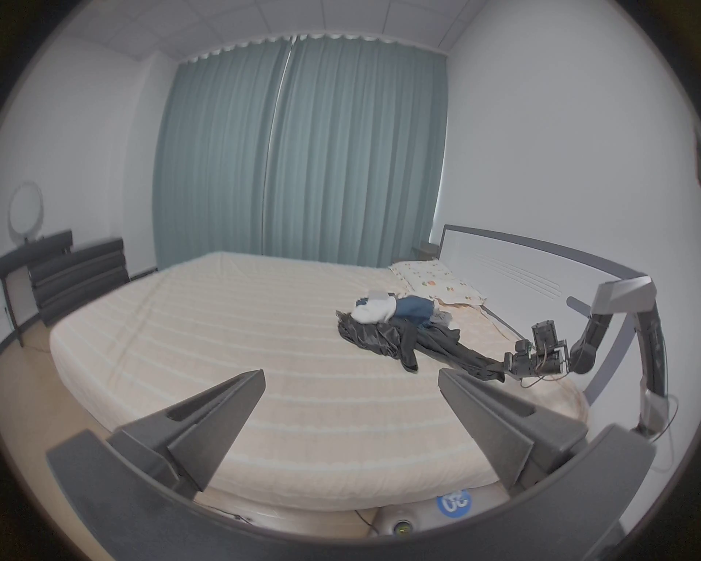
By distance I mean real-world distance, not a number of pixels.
how far apart point (223, 211) and point (301, 422)

Just about 2.1m.

What's the camera depth reading for point (301, 422)?

Somewhere near 0.3m.

Is it the case that point (332, 274) lies farther from the camera than point (380, 137)?

No

Point (278, 376) — depth?

It's 0.4m away.

From where the camera stands, is point (223, 211) or point (225, 260) closer?

Point (225, 260) is closer.

Tell me how far into the scene point (413, 222) sits, measured from the camera.

I'd say 1.8m.

